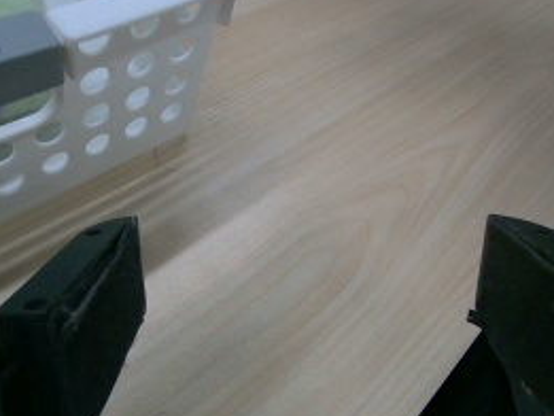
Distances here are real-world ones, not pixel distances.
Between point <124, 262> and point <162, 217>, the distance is 3.7 inches.
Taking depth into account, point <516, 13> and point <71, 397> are 14.7 inches apart.
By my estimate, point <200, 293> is 6.3 inches from the camera.
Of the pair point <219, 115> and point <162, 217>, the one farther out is point <219, 115>.
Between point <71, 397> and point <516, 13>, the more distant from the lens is point <516, 13>.
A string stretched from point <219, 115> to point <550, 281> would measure 6.2 inches.
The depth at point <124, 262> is 3.1 inches.
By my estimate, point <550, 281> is 2.9 inches from the camera.
